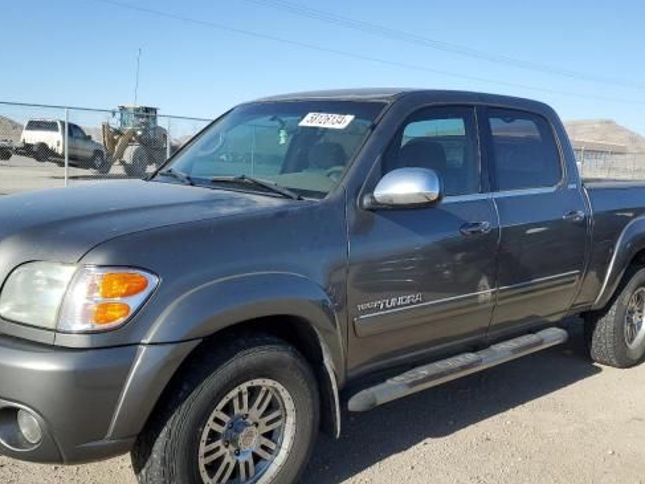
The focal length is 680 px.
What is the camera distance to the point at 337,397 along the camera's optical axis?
10.5ft

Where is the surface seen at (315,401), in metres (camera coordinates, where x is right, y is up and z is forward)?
(-0.03, -0.73, 3.13)

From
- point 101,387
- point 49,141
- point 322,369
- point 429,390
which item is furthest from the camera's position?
point 49,141

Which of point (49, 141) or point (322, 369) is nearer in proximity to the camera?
point (322, 369)

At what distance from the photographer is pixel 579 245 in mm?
4687

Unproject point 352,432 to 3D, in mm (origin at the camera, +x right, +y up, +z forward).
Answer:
(178, -1118, 4005)

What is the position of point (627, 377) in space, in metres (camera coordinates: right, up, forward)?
(2.36, -1.05, 5.37)

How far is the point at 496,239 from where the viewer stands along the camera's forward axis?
3.96 meters

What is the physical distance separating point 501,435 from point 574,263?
1317 mm

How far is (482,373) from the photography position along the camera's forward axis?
5.22 m

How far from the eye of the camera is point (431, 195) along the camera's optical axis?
128 inches

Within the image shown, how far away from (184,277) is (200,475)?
0.83m

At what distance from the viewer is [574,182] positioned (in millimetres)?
4819

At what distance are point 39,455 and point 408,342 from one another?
189 centimetres

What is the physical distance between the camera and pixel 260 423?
3.00 m

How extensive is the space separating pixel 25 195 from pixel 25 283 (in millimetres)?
1000

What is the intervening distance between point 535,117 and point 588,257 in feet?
3.41

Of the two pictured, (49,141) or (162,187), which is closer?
(162,187)

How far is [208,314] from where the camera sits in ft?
8.59

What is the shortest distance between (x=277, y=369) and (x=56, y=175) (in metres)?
19.6

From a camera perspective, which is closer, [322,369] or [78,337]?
[78,337]

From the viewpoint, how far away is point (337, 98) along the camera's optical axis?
13.0ft

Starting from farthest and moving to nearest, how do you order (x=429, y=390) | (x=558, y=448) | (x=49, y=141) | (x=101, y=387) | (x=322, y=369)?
(x=49, y=141)
(x=429, y=390)
(x=558, y=448)
(x=322, y=369)
(x=101, y=387)
